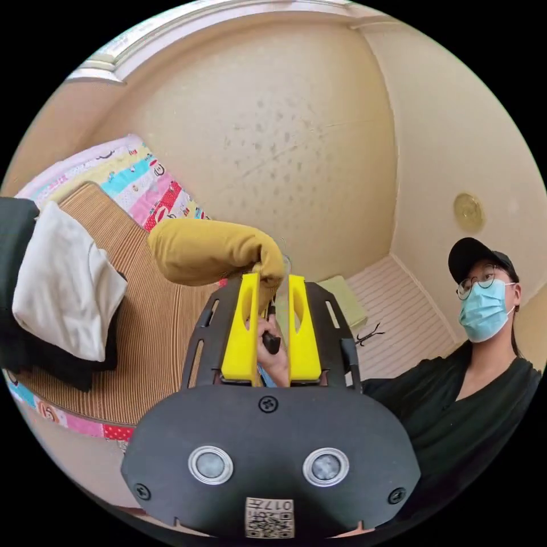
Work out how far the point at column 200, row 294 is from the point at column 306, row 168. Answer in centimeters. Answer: Approx. 153.6 centimeters.
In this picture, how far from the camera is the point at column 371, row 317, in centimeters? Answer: Approx. 244.7 centimeters.
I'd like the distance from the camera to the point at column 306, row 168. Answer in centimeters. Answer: Approx. 141.2 centimeters.
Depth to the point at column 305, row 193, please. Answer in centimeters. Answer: Approx. 160.9 centimeters.
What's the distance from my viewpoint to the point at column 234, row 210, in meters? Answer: Approx. 1.525 meters.
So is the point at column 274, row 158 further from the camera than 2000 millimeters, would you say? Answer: No.
